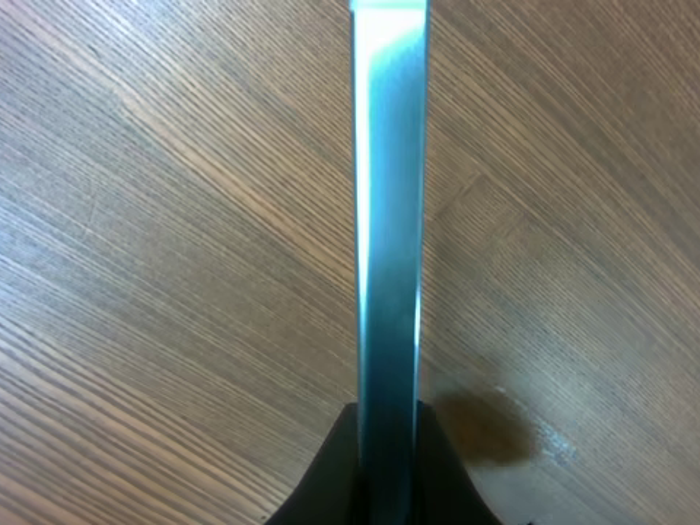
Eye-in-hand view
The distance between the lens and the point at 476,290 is 27.7 cm.
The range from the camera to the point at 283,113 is 24.5 cm.
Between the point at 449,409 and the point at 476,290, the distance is 8.0 cm.
